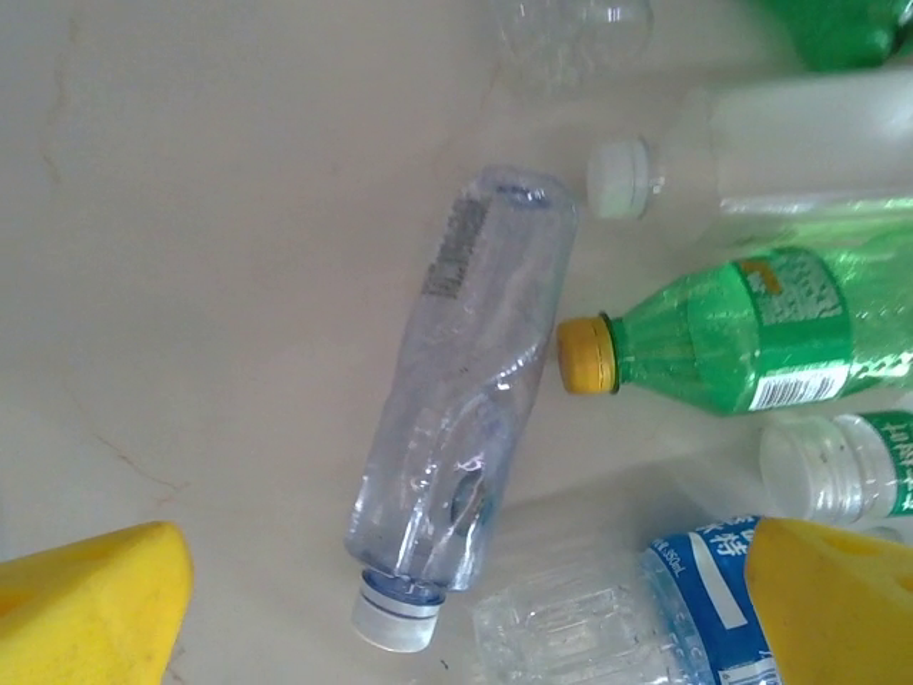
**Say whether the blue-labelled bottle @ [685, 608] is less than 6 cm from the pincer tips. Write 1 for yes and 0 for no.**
0

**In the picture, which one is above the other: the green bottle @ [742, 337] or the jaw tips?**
The green bottle @ [742, 337].

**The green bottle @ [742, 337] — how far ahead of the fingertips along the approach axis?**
10.3 cm.

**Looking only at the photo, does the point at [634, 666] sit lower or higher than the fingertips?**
Lower.

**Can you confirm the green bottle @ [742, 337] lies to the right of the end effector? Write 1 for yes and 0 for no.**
1

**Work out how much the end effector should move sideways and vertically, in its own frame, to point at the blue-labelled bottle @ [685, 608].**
Right by 7.4 cm, then down by 8.8 cm.

